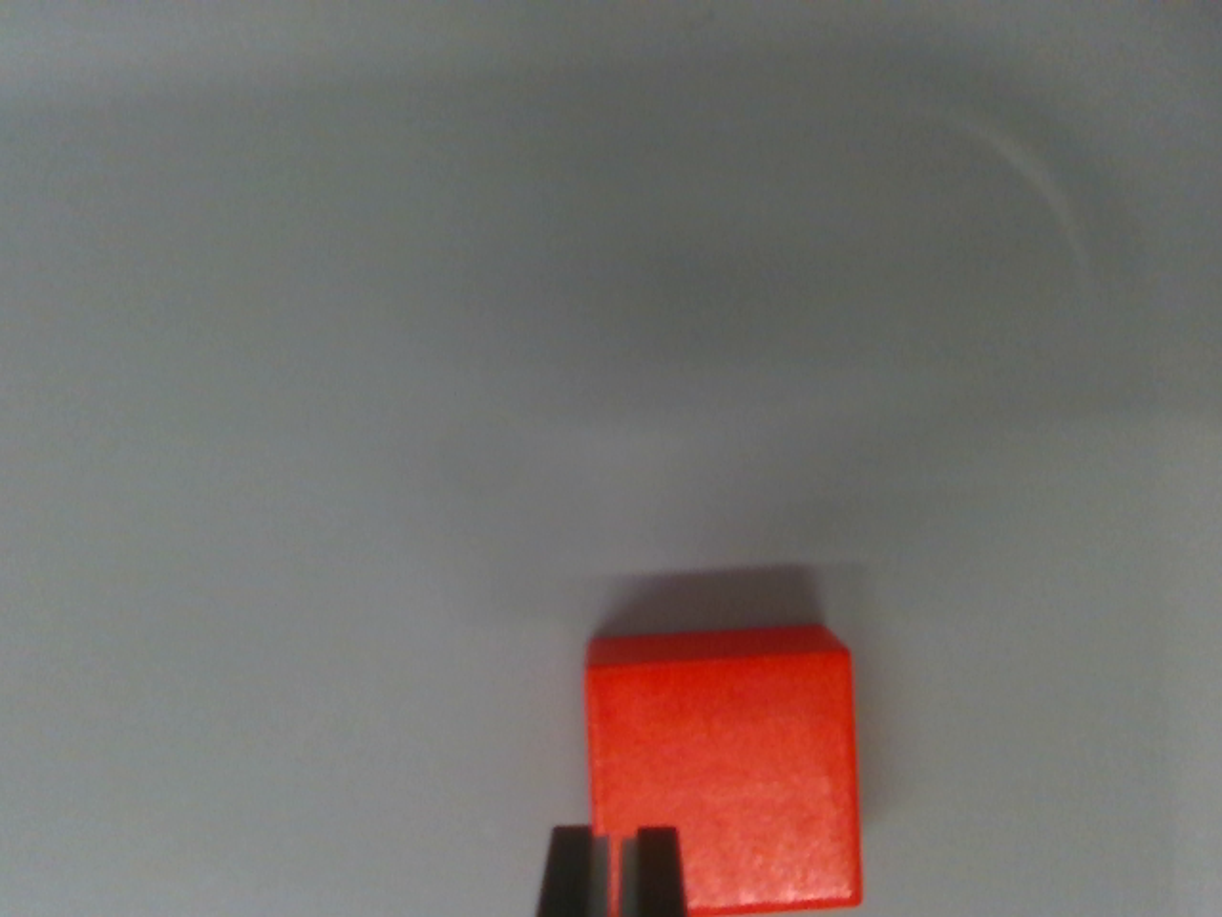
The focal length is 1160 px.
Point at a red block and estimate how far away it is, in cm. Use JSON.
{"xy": [718, 730], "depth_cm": 19.7}
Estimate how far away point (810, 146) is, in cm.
21.1
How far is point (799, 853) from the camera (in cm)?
19.8
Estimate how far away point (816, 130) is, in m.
0.211
